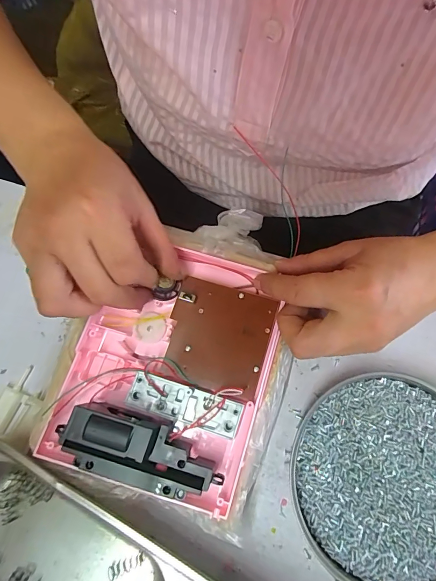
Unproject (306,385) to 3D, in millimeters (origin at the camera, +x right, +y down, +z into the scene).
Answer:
(71, 75, 285)

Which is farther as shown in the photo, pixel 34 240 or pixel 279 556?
pixel 279 556

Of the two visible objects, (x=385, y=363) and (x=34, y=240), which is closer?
(x=34, y=240)

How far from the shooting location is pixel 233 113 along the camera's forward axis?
240mm

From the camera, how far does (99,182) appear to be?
22.0 cm

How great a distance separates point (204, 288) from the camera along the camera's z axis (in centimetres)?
27.5

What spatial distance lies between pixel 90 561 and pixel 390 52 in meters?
0.379

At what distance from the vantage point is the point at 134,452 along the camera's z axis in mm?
222

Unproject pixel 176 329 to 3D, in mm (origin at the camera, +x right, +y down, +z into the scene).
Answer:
(-29, 28, 270)

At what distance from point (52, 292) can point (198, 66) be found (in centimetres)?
16.1

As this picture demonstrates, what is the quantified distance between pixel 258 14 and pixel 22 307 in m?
0.282

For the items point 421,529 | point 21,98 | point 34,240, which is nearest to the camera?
point 34,240

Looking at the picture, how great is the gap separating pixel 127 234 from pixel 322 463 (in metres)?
0.206

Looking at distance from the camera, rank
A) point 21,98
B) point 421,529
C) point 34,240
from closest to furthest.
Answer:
1. point 34,240
2. point 421,529
3. point 21,98

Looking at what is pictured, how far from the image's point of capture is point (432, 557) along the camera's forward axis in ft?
0.772

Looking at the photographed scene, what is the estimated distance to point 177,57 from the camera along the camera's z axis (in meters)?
0.214

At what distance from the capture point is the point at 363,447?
0.867 ft

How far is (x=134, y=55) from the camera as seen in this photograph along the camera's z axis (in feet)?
0.825

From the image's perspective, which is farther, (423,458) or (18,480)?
(18,480)

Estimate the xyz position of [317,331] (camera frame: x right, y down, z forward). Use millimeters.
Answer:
(63, 25, 225)

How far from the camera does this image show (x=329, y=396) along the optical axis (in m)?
0.270

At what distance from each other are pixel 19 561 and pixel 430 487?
0.288m

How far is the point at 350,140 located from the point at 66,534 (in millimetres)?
337
